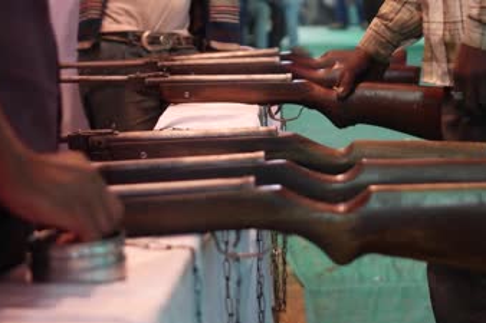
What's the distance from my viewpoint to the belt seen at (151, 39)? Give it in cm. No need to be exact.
about 394 centimeters
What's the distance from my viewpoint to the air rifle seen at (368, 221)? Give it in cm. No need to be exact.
about 213 centimeters
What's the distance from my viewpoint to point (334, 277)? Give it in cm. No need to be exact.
about 447 centimeters
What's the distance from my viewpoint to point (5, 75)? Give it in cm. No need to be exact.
about 206 centimeters
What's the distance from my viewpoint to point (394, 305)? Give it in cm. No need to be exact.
about 419 centimeters
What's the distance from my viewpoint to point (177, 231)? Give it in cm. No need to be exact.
about 213 centimeters
